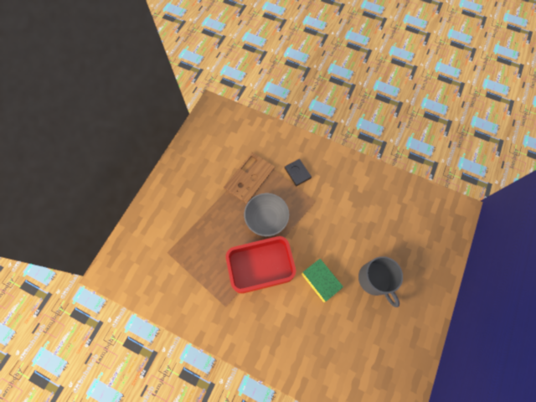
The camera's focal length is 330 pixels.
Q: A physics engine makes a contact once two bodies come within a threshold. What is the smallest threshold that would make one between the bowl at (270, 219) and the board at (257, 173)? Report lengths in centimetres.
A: Approximately 2.2 cm.
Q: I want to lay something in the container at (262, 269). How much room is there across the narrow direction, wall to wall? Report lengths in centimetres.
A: Approximately 10.2 cm.
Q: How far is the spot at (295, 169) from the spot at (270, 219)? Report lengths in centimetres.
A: Approximately 17.1 cm.
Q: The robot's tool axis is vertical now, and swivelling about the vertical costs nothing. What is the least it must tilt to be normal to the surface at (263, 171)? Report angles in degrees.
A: Approximately 1 deg.
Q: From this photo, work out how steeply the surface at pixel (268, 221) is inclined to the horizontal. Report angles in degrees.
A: Approximately 0 deg.
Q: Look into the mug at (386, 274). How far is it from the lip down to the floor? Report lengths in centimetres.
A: Approximately 7.6 cm.
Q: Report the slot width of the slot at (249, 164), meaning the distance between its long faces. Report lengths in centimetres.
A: Approximately 2.6 cm.
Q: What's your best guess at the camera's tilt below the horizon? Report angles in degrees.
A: Approximately 70 deg.
